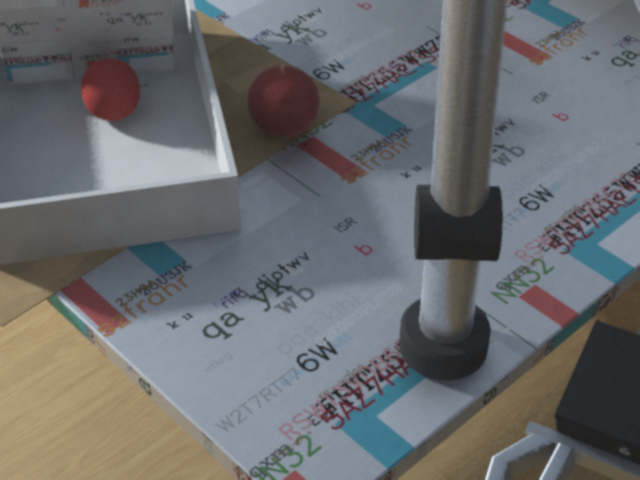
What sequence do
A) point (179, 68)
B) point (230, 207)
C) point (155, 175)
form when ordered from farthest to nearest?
point (179, 68) → point (155, 175) → point (230, 207)

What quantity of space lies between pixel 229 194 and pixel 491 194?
0.32 m

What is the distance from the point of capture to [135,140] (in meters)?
1.34

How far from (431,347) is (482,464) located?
0.78 meters

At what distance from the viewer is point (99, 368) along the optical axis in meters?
1.94

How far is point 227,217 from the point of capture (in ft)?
4.00

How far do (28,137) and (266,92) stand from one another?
0.28 meters

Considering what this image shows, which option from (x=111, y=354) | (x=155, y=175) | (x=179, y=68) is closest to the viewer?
(x=111, y=354)

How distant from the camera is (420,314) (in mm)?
1087

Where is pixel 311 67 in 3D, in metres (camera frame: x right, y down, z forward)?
(-0.011, -0.214, 1.451)

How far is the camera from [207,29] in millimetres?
1509

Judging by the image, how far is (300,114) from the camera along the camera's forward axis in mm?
1304

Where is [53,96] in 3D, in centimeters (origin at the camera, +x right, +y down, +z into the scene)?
(-31.8, -17.1, 140.0)

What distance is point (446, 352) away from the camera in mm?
1069

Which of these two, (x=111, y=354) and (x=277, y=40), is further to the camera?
(x=277, y=40)

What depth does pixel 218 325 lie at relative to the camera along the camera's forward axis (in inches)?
44.88

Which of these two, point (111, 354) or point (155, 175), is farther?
point (155, 175)

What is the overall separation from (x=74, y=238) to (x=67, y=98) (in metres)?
0.27

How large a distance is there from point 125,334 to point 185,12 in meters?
0.51

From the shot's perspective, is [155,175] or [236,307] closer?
[236,307]

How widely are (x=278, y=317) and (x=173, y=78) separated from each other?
41.3 centimetres

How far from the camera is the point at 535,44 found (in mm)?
1488

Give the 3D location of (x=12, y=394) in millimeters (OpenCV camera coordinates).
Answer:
(-498, 250, 1897)
